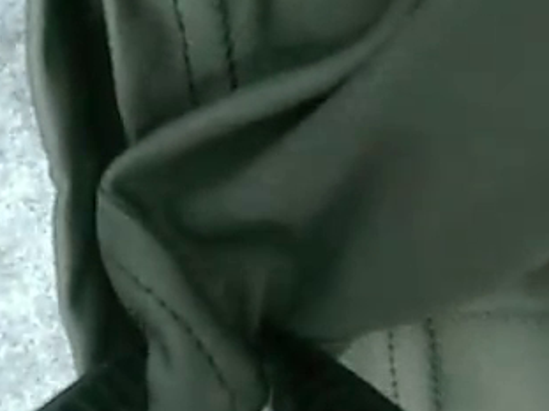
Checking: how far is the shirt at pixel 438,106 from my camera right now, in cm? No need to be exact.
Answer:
Approximately 11 centimeters.
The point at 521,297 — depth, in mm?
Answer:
Approximately 129 millimeters.
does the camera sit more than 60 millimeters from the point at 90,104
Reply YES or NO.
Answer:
YES.
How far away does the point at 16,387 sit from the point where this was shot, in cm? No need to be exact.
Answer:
Approximately 14 centimeters.
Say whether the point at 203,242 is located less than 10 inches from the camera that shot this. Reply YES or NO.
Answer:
YES.
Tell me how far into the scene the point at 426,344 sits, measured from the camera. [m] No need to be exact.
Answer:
Approximately 0.13 meters.
